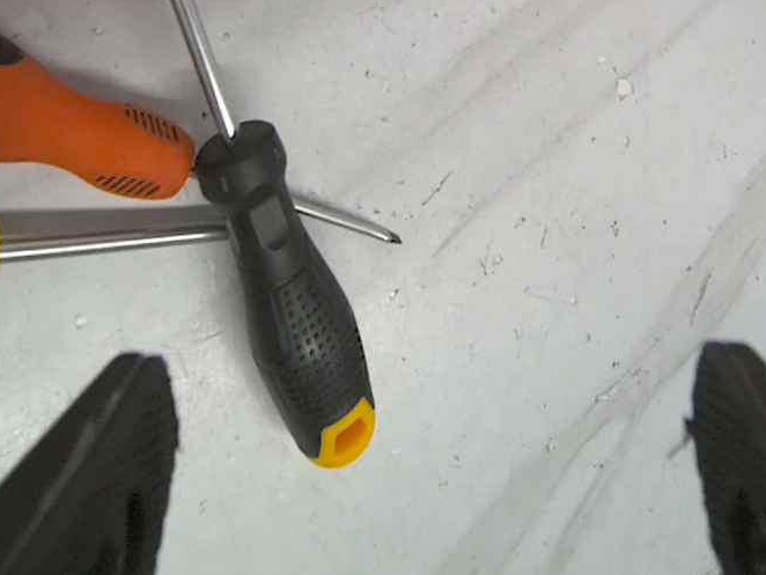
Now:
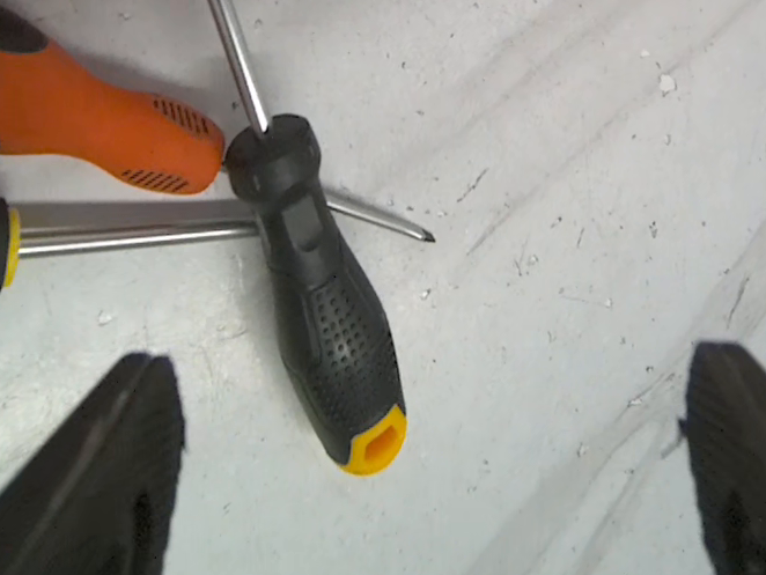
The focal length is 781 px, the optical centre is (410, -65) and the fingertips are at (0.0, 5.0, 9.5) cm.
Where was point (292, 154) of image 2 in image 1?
[257, 156]
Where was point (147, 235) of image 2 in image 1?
[121, 239]
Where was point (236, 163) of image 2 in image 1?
[205, 167]
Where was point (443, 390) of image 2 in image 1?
[413, 387]
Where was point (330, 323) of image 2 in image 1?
[297, 318]
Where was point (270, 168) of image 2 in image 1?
[237, 170]
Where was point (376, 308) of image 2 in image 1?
[343, 304]
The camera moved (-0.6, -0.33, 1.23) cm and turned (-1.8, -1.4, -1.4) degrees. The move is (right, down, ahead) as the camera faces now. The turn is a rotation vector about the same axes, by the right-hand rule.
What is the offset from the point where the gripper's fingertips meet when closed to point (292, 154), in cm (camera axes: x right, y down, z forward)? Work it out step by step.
Same point in image 1: (257, 156)
Lens distortion: small
Without the rotation = (257, 156) rotated by (1.8, 1.4, 1.4) degrees = (273, 125)
Disparity in y = 125 - 154 = -29 px
Pixels from centre = 125 - (-65) = 190 px
Depth = (focal length · move down - pixels from centre · move ahead) / disparity = (781 · (-0.33) - 190 · 1.23) / (-29) = (-257.73 - 233.7) / (-29) = -491.43 / (-29) = 16.9 cm
Right of the camera ≈ -2.6 cm
Down from the camera ≈ 4.5 cm
Offset = (right, down, depth) - fingertips = (-2.6, 4.5, 16.9) - (0.0, 5.0, 9.5) = (-2.6, -0.5, 7.4) cm
Between the fingers? no
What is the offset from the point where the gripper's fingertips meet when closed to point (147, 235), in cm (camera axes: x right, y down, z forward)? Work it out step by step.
Same point in image 1: (121, 239)
Lens distortion: small
Without the rotation = (121, 239) rotated by (1.8, 1.4, 1.4) degrees = (139, 202)
Disparity in y = 202 - 235 = -33 px
Pixels from centre = 202 - (-65) = 267 px
Depth = (focal length · move down - pixels from centre · move ahead) / disparity = (781 · (-0.33) - 267 · 1.23) / (-33) = (-257.73 - 328.41) / (-33) = -586.14 / (-33) = 17.8 cm
Right of the camera ≈ -6.0 cm
Down from the camera ≈ 6.4 cm
Offset = (right, down, depth) - fingertips = (-6.0, 6.4, 17.8) - (0.0, 5.0, 9.5) = (-6.0, 1.4, 8.3) cm
Between the fingers? no
